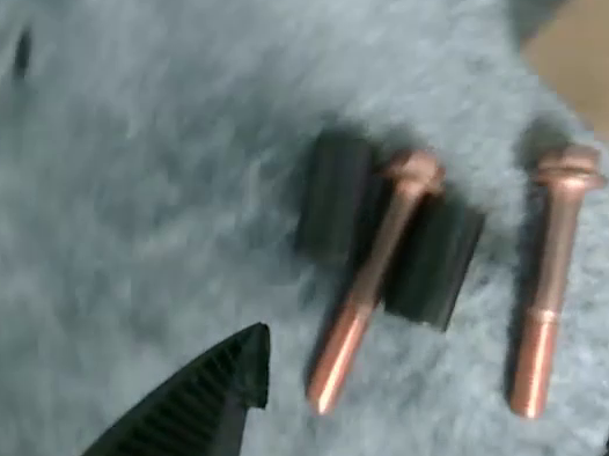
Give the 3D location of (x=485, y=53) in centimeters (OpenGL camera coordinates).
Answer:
(5.2, 5.0, -15.1)

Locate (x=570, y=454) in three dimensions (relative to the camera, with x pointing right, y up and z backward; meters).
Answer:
(0.073, -0.062, -0.141)

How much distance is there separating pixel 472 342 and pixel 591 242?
0.143ft

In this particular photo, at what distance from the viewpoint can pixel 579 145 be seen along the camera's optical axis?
0.452 feet

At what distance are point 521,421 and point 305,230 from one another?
8.0cm

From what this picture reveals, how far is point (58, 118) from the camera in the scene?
150 millimetres

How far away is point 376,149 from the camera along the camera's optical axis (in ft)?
0.486

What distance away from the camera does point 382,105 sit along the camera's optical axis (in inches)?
5.90

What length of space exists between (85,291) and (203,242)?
0.035m

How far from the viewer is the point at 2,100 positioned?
150 millimetres

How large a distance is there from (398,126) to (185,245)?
0.069 meters

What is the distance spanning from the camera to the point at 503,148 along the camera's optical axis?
14.9 centimetres

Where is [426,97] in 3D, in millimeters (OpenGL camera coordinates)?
(35, 37, -150)

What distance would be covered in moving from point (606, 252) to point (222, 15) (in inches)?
5.02

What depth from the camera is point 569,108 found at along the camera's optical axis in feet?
0.490

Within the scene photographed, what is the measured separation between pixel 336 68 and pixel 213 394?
0.317 feet

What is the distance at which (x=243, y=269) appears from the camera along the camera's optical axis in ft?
0.479

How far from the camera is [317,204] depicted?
135mm
